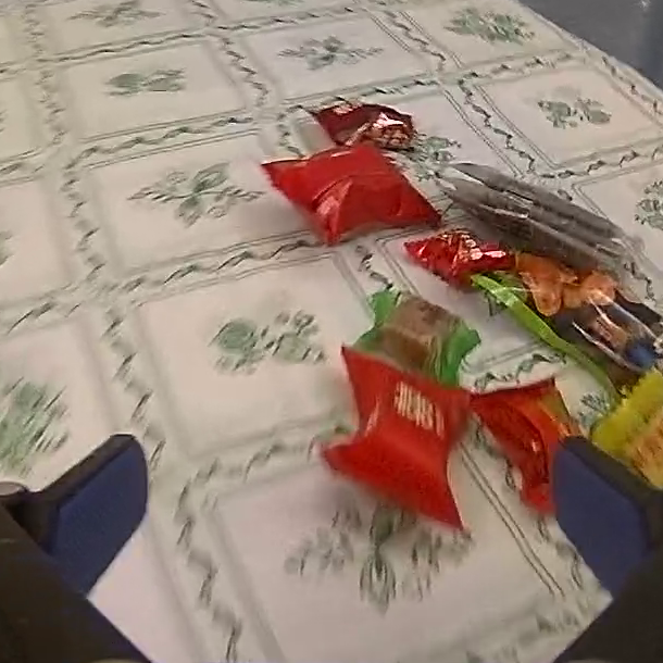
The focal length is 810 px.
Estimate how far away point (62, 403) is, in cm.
25.5
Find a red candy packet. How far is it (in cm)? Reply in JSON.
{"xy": [528, 420], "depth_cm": 24.3}
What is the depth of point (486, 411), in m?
0.251
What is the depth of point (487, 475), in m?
0.247
